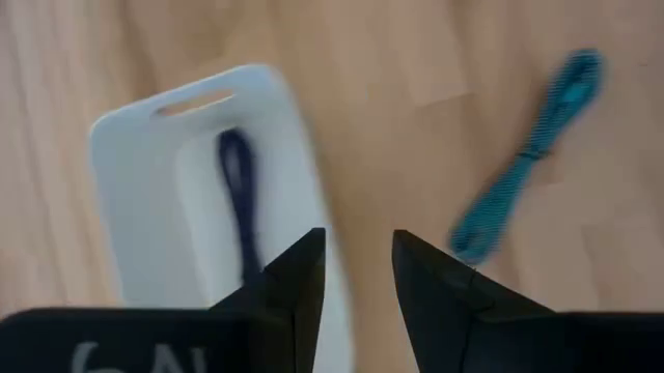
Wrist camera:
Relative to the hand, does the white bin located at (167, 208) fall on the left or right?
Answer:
left
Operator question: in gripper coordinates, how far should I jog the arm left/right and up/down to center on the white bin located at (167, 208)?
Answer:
147 mm to the left and 53 mm down
